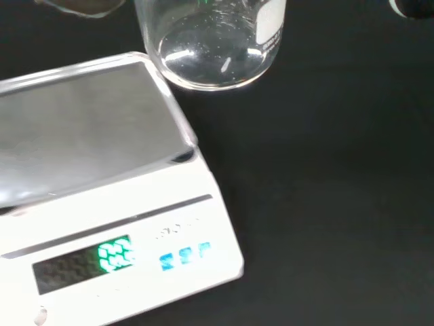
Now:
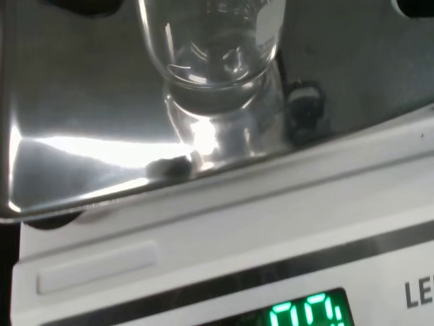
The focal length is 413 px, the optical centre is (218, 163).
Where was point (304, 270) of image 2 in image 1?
[112, 227]
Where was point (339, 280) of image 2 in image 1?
[126, 230]
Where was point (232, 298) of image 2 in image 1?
[80, 240]
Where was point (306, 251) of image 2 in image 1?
[114, 219]
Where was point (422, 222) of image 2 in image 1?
[162, 205]
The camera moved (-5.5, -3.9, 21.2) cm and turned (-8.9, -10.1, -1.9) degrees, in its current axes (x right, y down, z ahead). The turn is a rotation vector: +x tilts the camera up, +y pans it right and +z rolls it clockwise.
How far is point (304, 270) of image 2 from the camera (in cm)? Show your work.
Same point in image 1: (112, 227)
Lens distortion: small
With the camera's turn undone = (112, 227) rotated by (8.9, 10.1, 1.9) degrees = (187, 159)
Shift in x = 187 - 304 = -117 px
Pixels from centre = 187 - 218 = -31 px
Depth = (focal length * move right - pixels from centre * move ahead) / shift = (413 * (-5.5) - (-31) * 21.2) / (-117) = (-2271.5 - (-657.2)) / (-117) = -1614.3 / (-117) = 13.8 cm
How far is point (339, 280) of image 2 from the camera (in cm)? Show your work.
Same point in image 1: (126, 230)
Lens distortion: small
With the camera's turn undone = (126, 230) rotated by (8.9, 10.1, 1.9) degrees = (200, 163)
Shift in x = 200 - 339 = -139 px
Pixels from centre = 200 - 218 = -18 px
Depth = (focal length * move right - pixels from centre * move ahead) / shift = (413 * (-5.5) - (-18) * 21.2) / (-139) = (-2271.5 - (-381.6)) / (-139) = -1889.9 / (-139) = 13.6 cm
